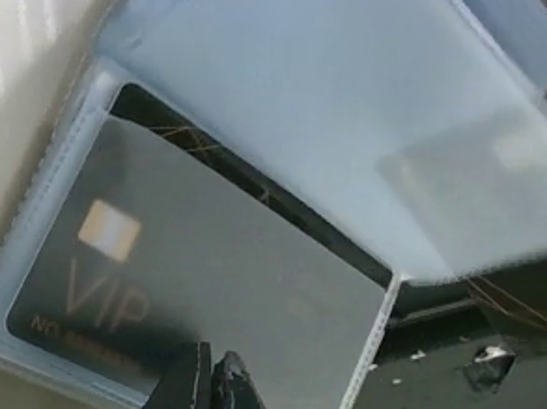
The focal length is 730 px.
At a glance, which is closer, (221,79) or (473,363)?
(221,79)

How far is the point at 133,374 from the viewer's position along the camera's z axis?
0.14 m

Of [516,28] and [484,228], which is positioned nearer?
[484,228]

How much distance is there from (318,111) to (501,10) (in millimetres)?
58

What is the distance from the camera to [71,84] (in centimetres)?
14.8

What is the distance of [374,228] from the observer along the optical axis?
166 millimetres

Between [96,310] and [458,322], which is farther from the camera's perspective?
[458,322]

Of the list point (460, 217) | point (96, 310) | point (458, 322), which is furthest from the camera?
point (458, 322)

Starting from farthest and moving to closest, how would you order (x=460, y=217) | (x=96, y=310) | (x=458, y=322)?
1. (x=458, y=322)
2. (x=460, y=217)
3. (x=96, y=310)

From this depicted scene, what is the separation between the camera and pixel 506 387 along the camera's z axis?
240mm

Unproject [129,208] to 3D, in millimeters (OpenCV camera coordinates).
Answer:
(-28, 1, 142)

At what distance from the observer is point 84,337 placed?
13.7cm

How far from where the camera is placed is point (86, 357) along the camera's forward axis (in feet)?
0.45

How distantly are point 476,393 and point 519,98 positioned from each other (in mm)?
124

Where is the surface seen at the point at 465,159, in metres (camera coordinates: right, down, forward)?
(0.038, -0.009, 0.150)

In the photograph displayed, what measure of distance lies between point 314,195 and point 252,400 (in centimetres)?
6.1

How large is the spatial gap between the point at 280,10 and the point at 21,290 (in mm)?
73

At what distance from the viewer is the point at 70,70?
14.9 centimetres

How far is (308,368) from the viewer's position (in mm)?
165

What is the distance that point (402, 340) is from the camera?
21.7 cm

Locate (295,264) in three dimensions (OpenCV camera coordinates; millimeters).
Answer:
(5, 13, 162)

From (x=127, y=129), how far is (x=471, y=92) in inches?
2.59

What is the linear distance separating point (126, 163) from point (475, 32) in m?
0.07
